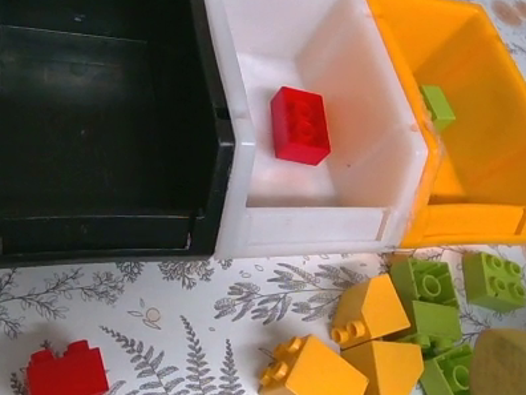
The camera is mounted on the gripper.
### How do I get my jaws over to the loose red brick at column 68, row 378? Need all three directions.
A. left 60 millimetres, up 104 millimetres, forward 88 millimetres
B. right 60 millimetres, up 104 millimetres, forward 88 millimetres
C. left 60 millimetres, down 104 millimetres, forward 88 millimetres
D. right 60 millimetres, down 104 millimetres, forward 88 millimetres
C

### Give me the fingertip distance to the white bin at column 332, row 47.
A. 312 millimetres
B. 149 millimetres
A

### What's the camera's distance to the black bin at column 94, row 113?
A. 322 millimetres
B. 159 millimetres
A

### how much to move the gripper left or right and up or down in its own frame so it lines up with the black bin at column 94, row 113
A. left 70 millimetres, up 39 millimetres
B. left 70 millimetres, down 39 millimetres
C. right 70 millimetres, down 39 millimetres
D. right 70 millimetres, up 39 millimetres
B

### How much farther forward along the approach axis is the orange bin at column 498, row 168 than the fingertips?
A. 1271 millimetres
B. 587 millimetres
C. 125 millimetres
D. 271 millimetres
D

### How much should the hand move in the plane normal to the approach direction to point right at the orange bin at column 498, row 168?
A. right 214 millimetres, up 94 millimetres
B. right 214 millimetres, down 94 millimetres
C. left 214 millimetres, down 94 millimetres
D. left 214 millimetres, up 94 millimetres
B

